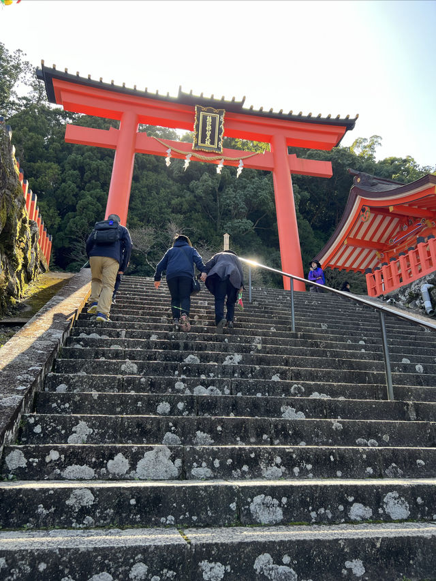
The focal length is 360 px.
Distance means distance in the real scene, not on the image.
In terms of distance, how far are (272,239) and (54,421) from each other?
61.9 ft

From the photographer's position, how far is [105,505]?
5.12 ft

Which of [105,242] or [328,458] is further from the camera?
[105,242]

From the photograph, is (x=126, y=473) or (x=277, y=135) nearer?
(x=126, y=473)

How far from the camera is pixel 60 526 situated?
149 cm

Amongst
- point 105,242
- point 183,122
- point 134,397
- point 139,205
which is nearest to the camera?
point 134,397

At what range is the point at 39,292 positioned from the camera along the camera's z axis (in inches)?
211

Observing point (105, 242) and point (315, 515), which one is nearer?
point (315, 515)

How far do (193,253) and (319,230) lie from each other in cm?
1894

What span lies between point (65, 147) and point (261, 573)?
20571 millimetres

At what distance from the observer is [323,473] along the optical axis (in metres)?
1.98

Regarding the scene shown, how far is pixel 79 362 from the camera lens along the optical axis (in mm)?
2850

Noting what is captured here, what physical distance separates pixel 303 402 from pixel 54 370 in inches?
74.8

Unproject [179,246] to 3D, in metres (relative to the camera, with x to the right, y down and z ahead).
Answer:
(-0.46, -0.53, 4.36)

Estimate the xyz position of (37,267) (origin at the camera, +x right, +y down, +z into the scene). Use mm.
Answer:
(-3166, -407, 6336)

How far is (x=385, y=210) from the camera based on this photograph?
10.7 m

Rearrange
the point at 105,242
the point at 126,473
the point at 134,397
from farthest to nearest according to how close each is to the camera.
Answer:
1. the point at 105,242
2. the point at 134,397
3. the point at 126,473

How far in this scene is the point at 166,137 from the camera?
922 inches

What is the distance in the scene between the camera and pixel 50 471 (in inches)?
69.9

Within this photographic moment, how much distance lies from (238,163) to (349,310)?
662 cm

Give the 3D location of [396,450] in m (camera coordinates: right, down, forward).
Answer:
(1.07, 0.96, 2.16)

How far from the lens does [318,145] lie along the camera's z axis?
12.2 meters

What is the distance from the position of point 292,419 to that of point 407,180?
885 inches
